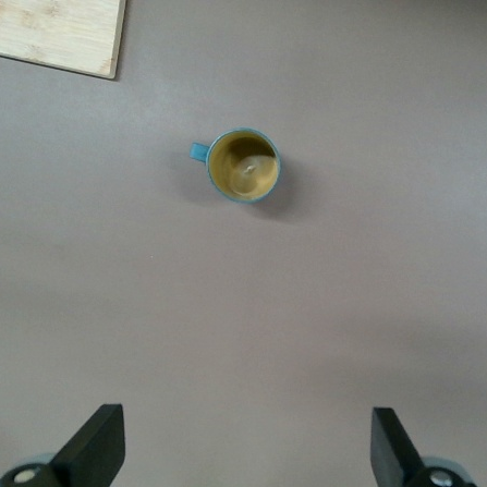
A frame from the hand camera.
Estimate the left/right move needed to align the gripper with the cup. [centimeters] Round it. Return JSON. Use signs: + is right. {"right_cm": -3}
wrist camera: gripper needs up or down to point at the cup? Return JSON. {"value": "up"}
